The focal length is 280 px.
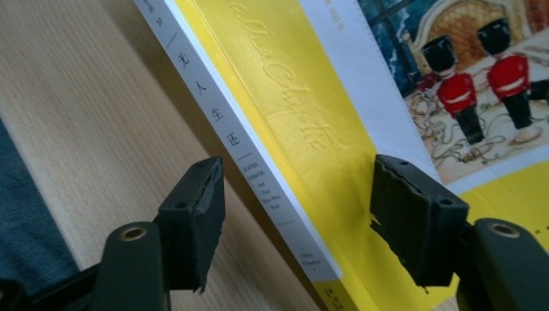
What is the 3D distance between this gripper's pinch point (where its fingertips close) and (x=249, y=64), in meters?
0.052

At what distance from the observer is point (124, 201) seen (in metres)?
0.122

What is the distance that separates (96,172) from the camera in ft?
0.406

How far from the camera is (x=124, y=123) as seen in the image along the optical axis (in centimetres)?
13.9

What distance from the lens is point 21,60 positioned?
0.446 feet

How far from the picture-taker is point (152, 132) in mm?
141

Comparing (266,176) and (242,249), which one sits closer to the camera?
(266,176)

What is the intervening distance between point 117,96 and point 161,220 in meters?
0.106

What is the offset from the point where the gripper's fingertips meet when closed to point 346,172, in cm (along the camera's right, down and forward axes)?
(2.4, 0.1, 1.5)

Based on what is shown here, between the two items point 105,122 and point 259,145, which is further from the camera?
point 105,122

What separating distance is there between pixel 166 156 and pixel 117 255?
0.288 ft

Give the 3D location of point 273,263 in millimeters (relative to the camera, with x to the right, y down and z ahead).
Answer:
(0, 51, 132)

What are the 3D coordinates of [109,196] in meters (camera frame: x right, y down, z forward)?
(-0.071, 0.018, 0.121)

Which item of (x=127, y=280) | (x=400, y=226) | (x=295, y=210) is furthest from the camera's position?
(x=295, y=210)

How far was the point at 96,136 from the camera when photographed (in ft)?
0.430

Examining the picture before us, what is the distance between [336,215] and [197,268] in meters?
0.069

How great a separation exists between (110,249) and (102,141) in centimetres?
9.2

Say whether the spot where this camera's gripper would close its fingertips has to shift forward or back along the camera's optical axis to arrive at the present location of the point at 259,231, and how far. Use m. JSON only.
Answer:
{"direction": "forward", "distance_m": 0.025}

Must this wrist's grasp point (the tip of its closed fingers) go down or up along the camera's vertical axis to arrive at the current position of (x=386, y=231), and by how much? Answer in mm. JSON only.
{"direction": "down", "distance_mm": 18}

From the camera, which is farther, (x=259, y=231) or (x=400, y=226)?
(x=259, y=231)

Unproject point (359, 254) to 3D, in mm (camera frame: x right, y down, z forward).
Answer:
(36, 42, 120)

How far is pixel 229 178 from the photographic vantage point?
144 mm

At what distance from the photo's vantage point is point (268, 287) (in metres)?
0.127

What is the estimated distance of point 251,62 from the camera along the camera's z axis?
4.92 inches

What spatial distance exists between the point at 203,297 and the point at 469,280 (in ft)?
0.313

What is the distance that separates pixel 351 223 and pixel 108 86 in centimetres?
13.8

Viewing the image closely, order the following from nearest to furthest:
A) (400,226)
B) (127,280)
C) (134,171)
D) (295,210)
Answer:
(127,280)
(400,226)
(295,210)
(134,171)
